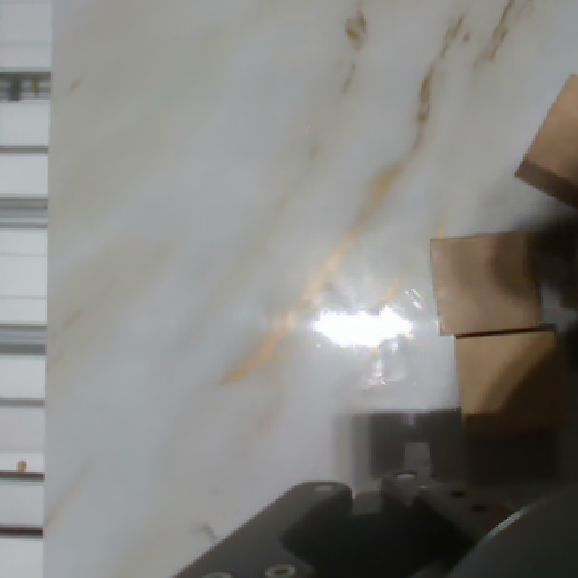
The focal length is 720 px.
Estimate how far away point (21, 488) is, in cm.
25.8
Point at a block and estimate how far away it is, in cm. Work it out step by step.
Pixel: (484, 275)
Edge pixels: (435, 288), (535, 278)
Apparent size = sqrt((535 - 435)^2 + (288 - 278)^2) = 100 px
Actual size: about 3.0 cm
Distance = focal length * actual size / apparent size = 720 * 3.0 / 100 = 21.6 cm
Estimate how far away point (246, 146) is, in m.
0.252
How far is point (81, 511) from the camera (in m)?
0.255
